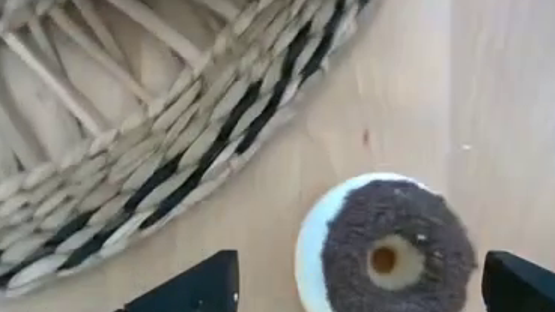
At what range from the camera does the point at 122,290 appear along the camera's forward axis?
4.92 inches

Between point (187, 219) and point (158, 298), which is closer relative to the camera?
point (158, 298)

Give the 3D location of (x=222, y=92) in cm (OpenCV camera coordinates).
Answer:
(-1.4, -1.6, 12.7)

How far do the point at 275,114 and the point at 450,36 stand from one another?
0.062 m

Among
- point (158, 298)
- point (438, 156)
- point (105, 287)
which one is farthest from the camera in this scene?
point (438, 156)

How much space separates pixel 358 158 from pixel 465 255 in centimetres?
4.0

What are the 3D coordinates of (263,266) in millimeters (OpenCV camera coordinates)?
(-4, 30, 132)

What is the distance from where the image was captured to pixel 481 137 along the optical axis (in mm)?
148

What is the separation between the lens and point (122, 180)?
12.3 cm

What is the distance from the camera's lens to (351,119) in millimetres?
140

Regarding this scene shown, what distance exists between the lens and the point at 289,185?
0.135 metres

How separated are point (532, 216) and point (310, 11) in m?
0.094

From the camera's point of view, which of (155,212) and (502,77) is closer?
(155,212)

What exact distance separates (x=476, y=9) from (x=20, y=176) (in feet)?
0.451

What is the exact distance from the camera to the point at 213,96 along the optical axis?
0.417ft

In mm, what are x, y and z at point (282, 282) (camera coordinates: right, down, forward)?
(1, 35, 133)

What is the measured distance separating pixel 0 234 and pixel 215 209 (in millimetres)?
52

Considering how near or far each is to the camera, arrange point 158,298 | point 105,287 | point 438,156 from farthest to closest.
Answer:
point 438,156
point 105,287
point 158,298

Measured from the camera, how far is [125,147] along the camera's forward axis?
0.407ft

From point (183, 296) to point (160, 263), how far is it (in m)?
0.052

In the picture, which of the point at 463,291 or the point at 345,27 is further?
the point at 345,27

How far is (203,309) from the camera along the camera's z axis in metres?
0.077

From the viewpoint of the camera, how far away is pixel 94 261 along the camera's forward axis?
0.122 meters
